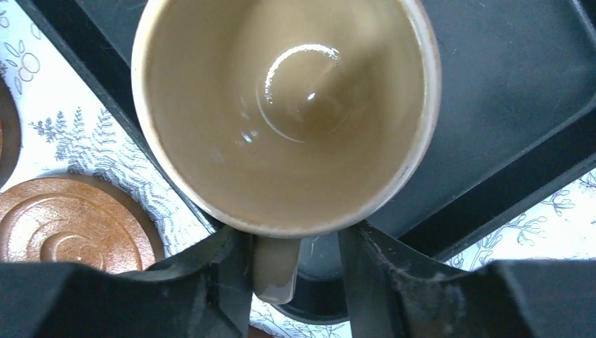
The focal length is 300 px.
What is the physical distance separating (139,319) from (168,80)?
0.217ft

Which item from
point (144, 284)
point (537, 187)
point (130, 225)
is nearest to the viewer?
point (144, 284)

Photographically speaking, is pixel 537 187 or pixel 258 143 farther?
pixel 537 187

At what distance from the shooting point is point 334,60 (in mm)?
136

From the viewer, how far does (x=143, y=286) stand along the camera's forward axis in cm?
4.3

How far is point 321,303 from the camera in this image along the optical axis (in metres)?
0.179

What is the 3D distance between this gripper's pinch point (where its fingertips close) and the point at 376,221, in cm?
5.9

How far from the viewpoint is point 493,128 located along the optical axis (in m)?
0.171

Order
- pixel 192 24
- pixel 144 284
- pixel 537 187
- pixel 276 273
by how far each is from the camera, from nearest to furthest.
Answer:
1. pixel 144 284
2. pixel 192 24
3. pixel 276 273
4. pixel 537 187

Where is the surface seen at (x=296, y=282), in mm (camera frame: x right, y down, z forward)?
(-2, 67, 187)

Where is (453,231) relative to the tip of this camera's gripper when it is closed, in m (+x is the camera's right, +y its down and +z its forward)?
(0.085, 0.014, 0.017)

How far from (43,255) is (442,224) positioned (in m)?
0.243

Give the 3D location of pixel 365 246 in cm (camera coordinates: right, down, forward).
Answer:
(1.9, 2.2, 9.0)

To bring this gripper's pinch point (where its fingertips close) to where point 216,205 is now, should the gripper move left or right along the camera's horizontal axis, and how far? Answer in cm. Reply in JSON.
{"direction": "left", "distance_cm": 2.4}

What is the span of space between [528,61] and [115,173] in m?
0.246

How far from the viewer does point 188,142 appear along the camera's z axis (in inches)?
3.69

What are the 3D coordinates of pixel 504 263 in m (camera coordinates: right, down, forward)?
(0.023, 0.010, 0.033)

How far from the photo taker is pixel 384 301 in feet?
0.218

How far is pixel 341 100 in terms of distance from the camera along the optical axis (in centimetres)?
13.9

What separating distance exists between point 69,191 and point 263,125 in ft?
0.418

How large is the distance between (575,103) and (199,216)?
0.222 meters

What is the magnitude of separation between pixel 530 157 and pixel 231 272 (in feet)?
0.569

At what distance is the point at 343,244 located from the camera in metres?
0.129

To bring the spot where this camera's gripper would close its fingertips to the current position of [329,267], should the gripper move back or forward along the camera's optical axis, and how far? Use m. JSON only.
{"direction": "forward", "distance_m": 0.041}

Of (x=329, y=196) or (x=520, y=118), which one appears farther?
(x=520, y=118)

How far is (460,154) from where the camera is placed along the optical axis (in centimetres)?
17.4

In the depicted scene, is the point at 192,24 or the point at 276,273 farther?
the point at 276,273
